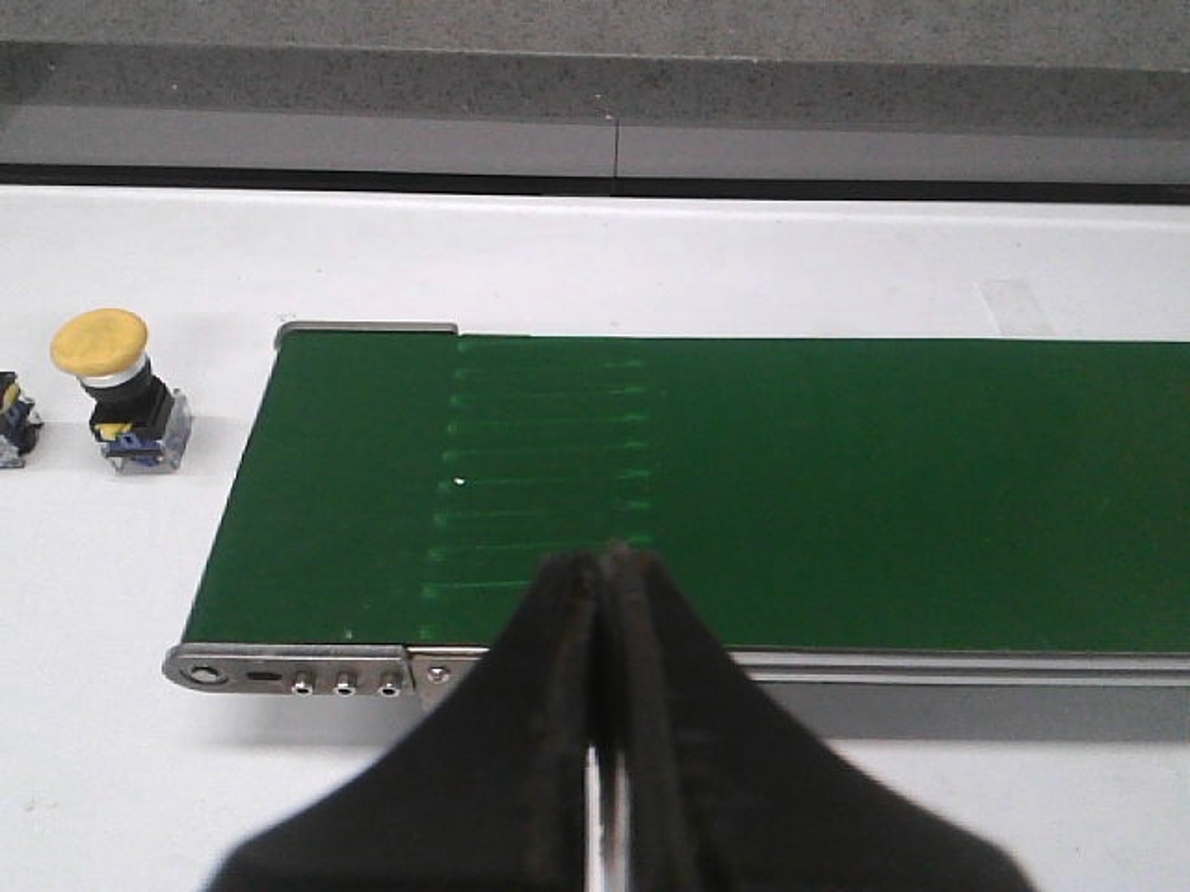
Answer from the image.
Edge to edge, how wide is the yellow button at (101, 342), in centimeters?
3.8
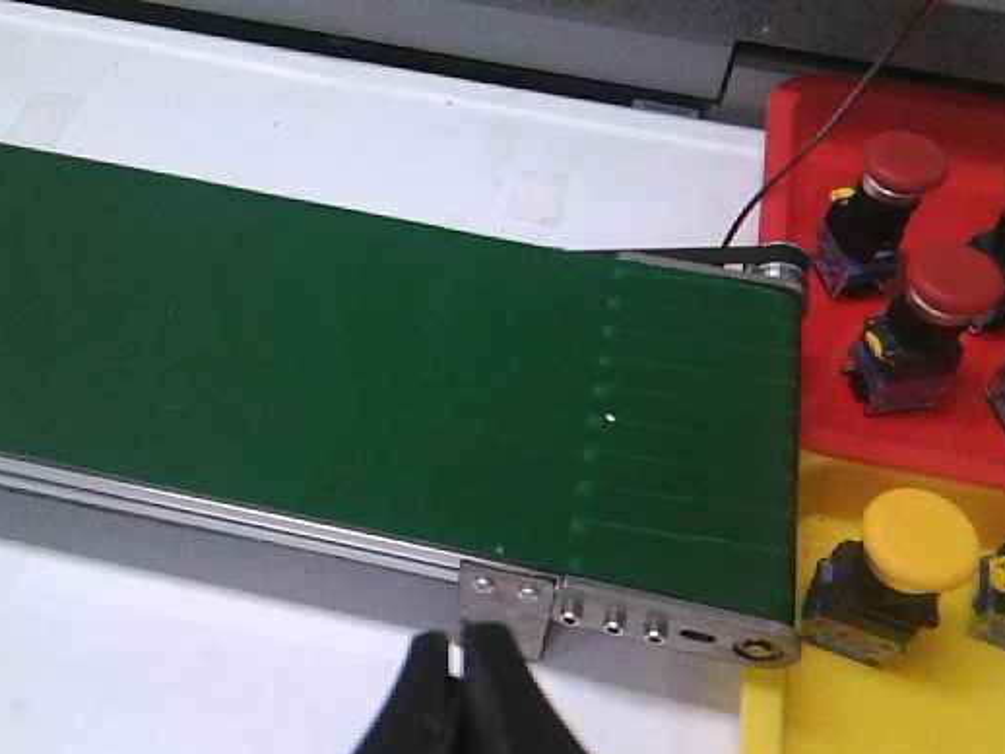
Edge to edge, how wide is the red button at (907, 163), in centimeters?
3.5
